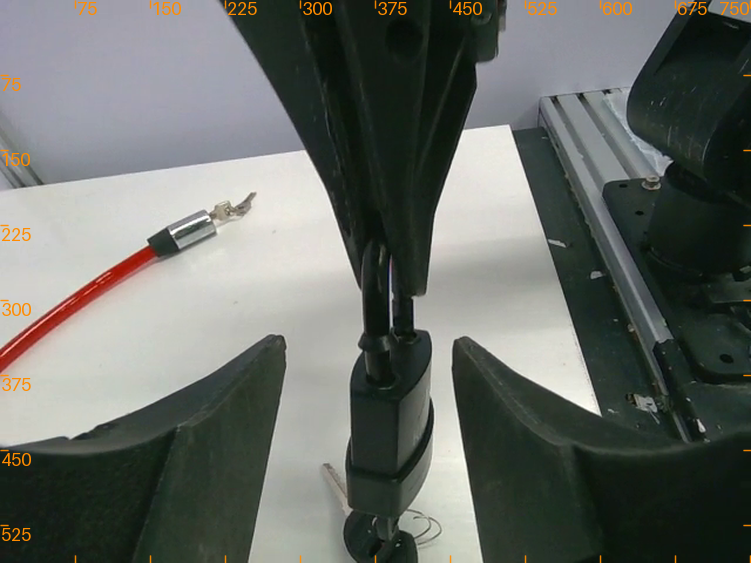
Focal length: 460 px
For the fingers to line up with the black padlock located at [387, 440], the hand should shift 0.7 cm right.
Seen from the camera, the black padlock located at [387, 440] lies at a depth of 14.4 cm.
